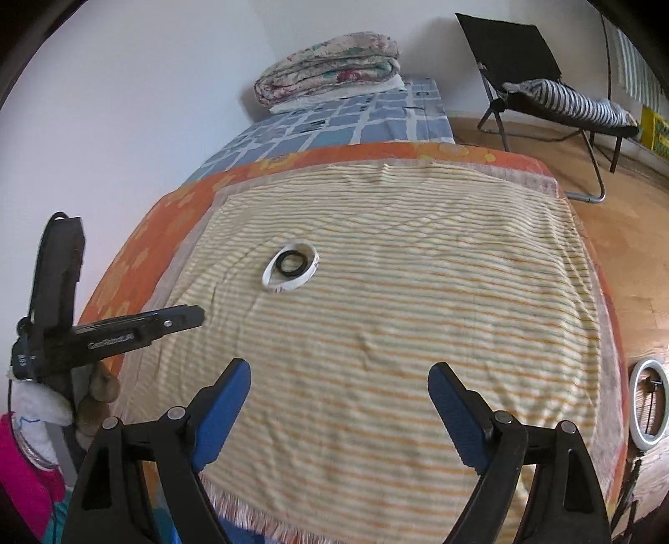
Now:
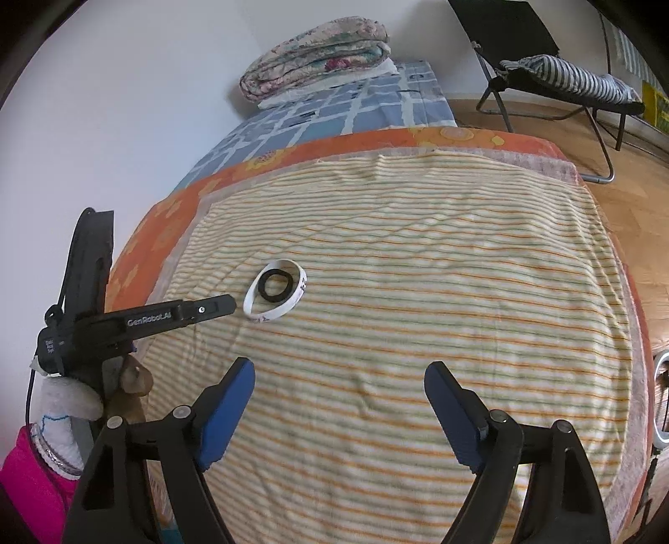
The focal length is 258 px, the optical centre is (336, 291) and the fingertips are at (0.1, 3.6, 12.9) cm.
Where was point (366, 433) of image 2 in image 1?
[367, 381]
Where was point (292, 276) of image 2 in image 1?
[306, 257]
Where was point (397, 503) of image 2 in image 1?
[393, 444]
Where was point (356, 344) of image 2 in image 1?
[360, 310]
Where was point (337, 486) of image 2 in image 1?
[340, 429]
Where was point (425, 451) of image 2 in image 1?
[418, 398]
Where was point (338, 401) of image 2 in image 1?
[344, 355]
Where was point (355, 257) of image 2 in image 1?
[360, 244]
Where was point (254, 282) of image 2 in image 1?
[272, 261]
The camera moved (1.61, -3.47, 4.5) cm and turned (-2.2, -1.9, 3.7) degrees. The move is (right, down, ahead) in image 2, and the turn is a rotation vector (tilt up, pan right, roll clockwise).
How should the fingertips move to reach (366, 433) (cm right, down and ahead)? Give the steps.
Same point in image 1: (367, 381)
Lens distortion: too large to triangulate
Depth by eye ≈ 16.1 cm
Right of the camera ≈ 2.1 cm
Down from the camera ≈ 10.0 cm
Offset = (right, down, depth) - fingertips = (2.1, 10.0, 16.1) - (0.1, 3.6, 12.9) = (2.0, 6.4, 3.2) cm
Between the fingers? no
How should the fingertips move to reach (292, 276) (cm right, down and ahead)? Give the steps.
Same point in image 1: (306, 257)
Lens distortion: small
Without the rotation = (306, 257) rotated by (2.2, 1.9, -3.7) degrees = (312, 249)
Shift in y = 249 - 276 = -27 px
Pixels from centre = 249 - 291 = -42 px
Depth = (focal length · move down - pixels from centre · move ahead) / shift = (258 · (-3.47) - (-42) · 4.5) / (-27) = (-895.26 - (-189)) / (-27) = -706.26 / (-27) = 26.2 cm
Right of the camera = (x - centre x) · depth / focal length = (292 - 336) · 26.2 / 258 = -4.5 cm
Down from the camera = (y - centre y) · depth / focal length = (276 - 291) · 26.2 / 258 = -1.5 cm
Offset = (right, down, depth) - fingertips = (-4.5, -1.5, 26.2) - (0.1, 3.6, 12.9) = (-4.6, -5.1, 13.3) cm
Between the fingers? no
